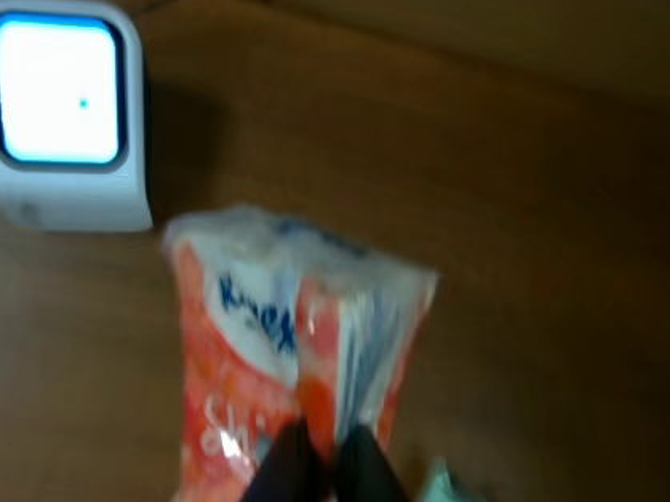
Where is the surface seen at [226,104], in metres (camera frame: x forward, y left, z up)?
(0.386, 0.081, 0.109)

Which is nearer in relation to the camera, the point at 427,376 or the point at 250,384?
the point at 250,384

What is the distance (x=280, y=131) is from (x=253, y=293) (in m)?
0.304

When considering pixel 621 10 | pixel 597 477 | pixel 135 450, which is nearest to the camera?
pixel 135 450

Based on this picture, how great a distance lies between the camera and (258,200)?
14.91 inches

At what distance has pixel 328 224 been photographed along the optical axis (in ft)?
1.267

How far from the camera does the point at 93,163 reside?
0.293m

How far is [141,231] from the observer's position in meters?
0.356

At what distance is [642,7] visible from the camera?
35.3cm

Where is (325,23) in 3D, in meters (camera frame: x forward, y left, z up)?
(0.413, 0.008, 0.181)

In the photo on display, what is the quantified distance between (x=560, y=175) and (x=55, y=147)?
1.226 ft

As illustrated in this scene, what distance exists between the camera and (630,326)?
0.423 m

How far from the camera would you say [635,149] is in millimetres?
452

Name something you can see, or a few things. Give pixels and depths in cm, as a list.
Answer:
- white barcode scanner (61,112): 28.6 cm

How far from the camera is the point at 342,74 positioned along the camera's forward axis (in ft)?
1.341

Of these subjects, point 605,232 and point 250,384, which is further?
point 605,232

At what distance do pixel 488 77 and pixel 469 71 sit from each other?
1.7 cm

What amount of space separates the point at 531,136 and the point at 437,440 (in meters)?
0.256
